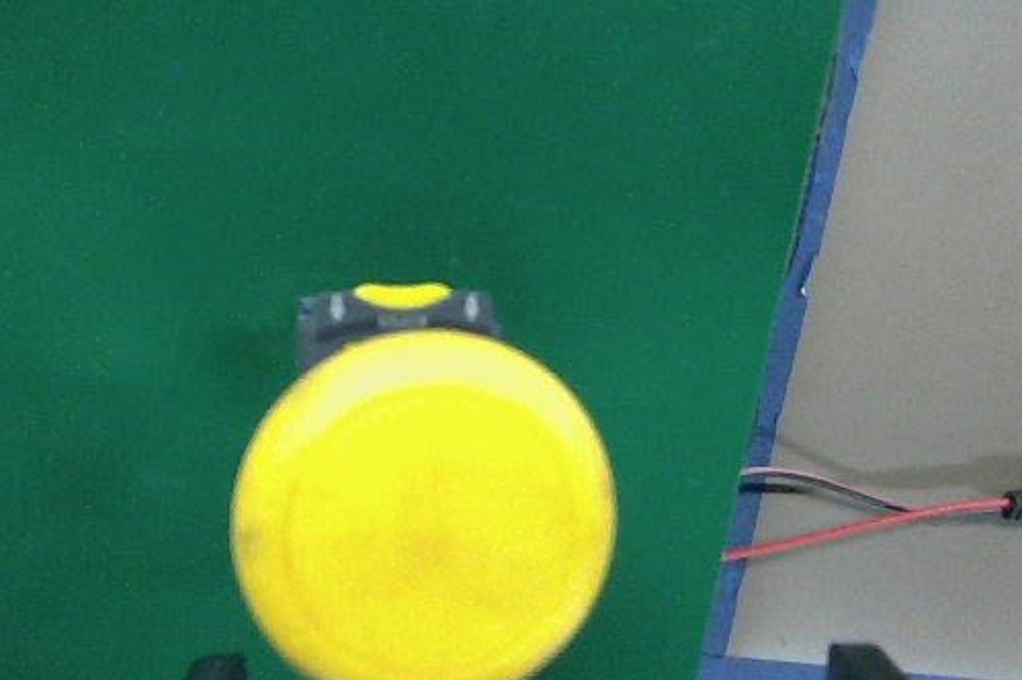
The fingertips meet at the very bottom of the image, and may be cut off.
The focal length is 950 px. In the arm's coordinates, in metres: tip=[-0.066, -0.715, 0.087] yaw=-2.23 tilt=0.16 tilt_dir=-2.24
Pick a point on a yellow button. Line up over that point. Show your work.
Yellow button: at (427, 502)
Going straight down, the gripper lands at: (514, 637)
Gap right in the picture: about -0.021 m
Gap up in the picture: about 0.040 m
Picture right, in the arm's axes = (cos(yaw), sin(yaw)) = (cos(-2.23), sin(-2.23)) = (-0.612, -0.790)
Picture up, in the arm's axes = (-sin(yaw), cos(yaw)) = (0.790, -0.612)
Move = gap right * picture right + gap up * picture up = -0.021 * (-0.612, -0.790) + 0.040 * (0.790, -0.612) = (0.044, -0.008) m
New position = tip + move = (-0.066, -0.715) + (0.044, -0.008) = (-0.022, -0.723) m
Distance to move = sqrt(0.044^2 + (-0.008)^2) = 0.045 m
Lined up before the move (within 0.02 m)? 0.045 >= 0.02, so no
